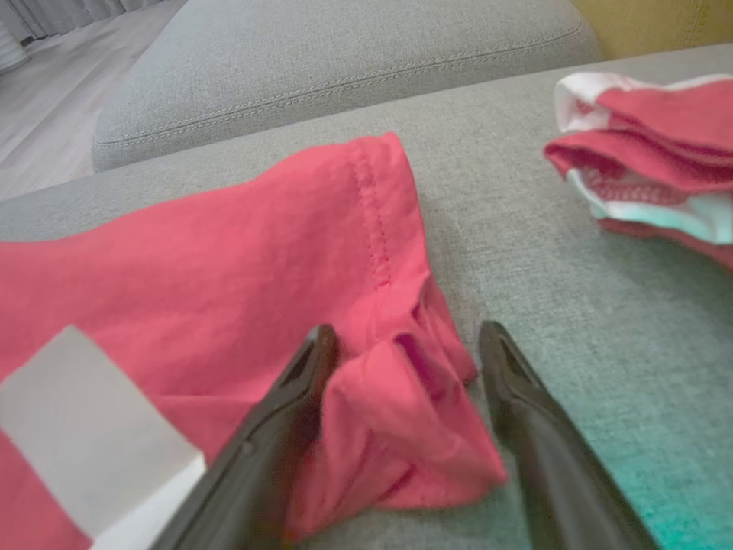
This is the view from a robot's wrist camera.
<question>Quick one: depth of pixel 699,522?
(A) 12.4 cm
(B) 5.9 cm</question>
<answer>(B) 5.9 cm</answer>
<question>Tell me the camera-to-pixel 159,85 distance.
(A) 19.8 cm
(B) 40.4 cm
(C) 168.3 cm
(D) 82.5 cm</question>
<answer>(B) 40.4 cm</answer>
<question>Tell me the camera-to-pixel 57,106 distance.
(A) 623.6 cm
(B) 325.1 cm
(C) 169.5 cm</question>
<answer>(C) 169.5 cm</answer>
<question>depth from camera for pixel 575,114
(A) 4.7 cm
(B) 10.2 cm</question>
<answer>(B) 10.2 cm</answer>
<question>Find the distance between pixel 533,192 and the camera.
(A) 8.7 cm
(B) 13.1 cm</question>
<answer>(B) 13.1 cm</answer>
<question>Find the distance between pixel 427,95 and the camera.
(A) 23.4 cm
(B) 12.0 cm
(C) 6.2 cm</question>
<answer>(A) 23.4 cm</answer>
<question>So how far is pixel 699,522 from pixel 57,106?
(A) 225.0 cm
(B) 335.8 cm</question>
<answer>(A) 225.0 cm</answer>
